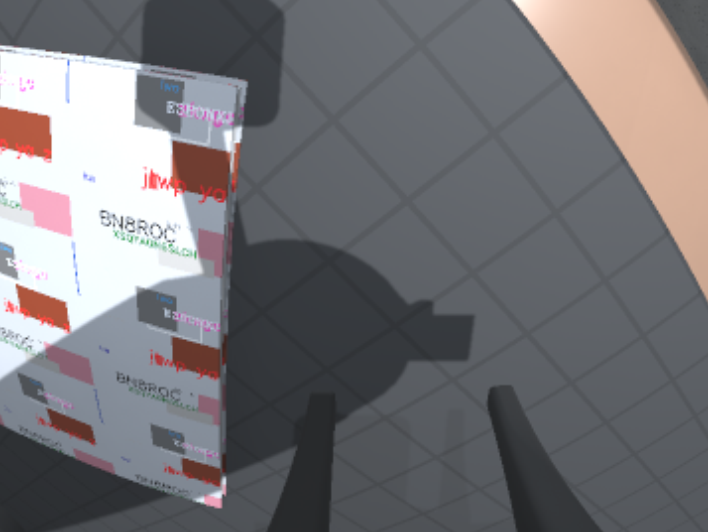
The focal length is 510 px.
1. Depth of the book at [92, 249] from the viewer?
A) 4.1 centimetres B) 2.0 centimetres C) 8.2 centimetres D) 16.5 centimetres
D) 16.5 centimetres
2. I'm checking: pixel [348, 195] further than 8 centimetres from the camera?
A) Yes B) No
A) Yes
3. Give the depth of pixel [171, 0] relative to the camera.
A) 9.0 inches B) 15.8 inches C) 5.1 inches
C) 5.1 inches
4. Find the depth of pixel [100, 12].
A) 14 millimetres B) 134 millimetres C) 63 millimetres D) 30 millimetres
B) 134 millimetres
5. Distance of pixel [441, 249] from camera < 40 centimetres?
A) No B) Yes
B) Yes
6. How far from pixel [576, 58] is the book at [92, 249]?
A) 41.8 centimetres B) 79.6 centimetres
B) 79.6 centimetres
